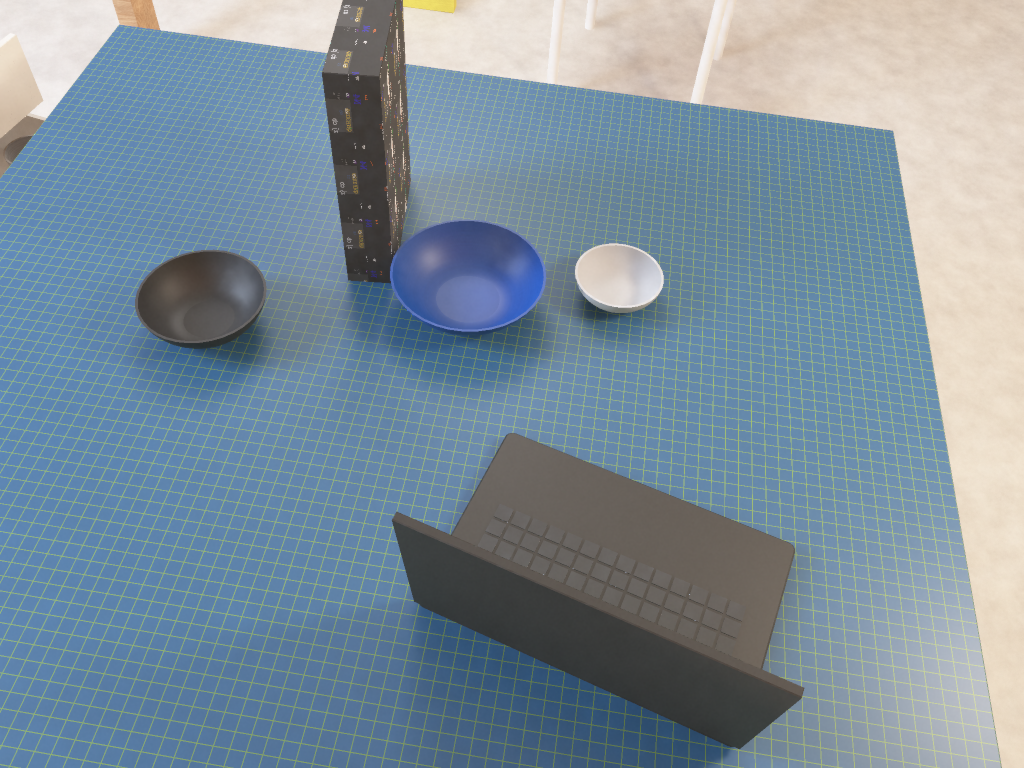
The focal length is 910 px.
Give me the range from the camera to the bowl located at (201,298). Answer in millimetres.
1099
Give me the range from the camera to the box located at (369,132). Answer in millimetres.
957
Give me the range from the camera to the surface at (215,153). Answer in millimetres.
1270
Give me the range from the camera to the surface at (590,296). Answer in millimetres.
1095
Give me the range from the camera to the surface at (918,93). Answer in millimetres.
2549
